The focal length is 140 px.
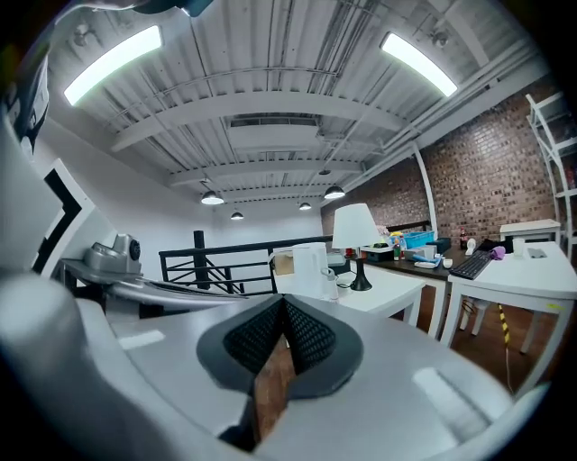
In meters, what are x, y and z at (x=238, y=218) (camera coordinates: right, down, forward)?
(-1.815, -0.334, 5.022)

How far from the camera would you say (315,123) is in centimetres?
184.7

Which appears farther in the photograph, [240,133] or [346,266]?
[240,133]

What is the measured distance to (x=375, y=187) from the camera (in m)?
3.307

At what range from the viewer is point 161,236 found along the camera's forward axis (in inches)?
101.23

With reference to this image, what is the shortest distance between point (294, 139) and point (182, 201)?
3572 mm

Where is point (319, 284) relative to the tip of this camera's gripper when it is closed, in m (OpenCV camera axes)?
(0.117, 0.138, 0.313)

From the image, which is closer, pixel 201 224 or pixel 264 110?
pixel 264 110

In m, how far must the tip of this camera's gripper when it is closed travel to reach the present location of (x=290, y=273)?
0.852

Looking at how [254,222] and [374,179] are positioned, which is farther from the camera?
[254,222]

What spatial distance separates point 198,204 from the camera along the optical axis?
4.365m

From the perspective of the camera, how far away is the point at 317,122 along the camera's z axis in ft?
6.781

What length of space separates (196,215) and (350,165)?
5.219m

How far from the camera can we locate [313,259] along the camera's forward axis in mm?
451

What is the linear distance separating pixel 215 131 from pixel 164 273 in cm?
239.5

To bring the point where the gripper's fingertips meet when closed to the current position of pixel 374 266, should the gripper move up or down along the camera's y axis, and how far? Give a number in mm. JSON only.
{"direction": "down", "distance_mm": 243}

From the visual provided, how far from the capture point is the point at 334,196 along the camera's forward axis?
10.784 feet

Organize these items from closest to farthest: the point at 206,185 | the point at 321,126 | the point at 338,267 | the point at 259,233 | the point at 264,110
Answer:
1. the point at 338,267
2. the point at 264,110
3. the point at 321,126
4. the point at 206,185
5. the point at 259,233

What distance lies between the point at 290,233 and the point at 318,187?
2197 mm

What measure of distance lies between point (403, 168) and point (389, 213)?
1.140 metres

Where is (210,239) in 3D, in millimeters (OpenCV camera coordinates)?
(-3053, 487, 5081)

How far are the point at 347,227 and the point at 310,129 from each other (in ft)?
6.878

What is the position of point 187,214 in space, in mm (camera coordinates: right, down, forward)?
(-3058, -381, 3660)

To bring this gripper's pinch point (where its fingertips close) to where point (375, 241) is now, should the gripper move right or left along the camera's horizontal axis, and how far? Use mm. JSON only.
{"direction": "right", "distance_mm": 343}

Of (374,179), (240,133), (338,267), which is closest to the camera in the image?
(338,267)

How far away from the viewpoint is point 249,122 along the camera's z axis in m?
1.703

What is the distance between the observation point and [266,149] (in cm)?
226.7
